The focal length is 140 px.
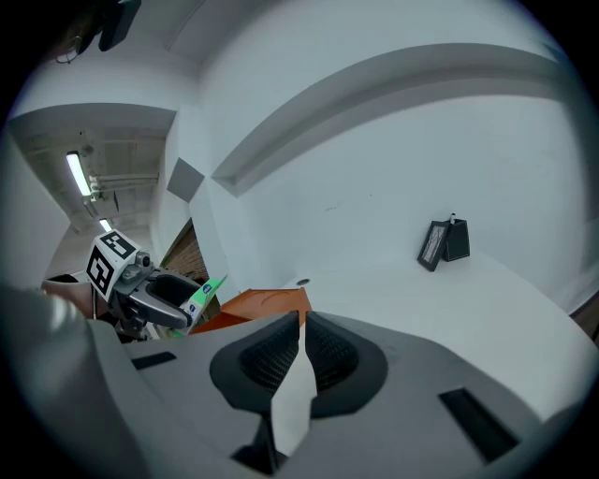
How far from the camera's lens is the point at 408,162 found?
1.488 feet

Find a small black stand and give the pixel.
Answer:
[442, 244]

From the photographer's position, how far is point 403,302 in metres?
0.31

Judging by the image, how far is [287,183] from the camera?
2.481 ft

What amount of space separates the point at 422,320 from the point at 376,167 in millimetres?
571

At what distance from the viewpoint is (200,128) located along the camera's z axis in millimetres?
812

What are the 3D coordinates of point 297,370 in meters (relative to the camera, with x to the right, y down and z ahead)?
(-0.007, 0.262, 0.221)

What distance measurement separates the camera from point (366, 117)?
48.7cm

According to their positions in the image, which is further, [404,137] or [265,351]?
[404,137]

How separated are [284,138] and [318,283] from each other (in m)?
0.80

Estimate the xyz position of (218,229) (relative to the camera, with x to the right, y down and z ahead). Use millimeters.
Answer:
(-552, -68, 870)

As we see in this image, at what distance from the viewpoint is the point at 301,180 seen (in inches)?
27.99

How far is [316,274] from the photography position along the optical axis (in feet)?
2.41

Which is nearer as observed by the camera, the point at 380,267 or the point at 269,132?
the point at 380,267

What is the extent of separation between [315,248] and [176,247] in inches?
125.39

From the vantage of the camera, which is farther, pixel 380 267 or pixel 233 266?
pixel 233 266

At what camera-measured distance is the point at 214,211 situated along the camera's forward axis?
2.848 ft

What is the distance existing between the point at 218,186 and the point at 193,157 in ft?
0.94

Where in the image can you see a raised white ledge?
(374, 88)
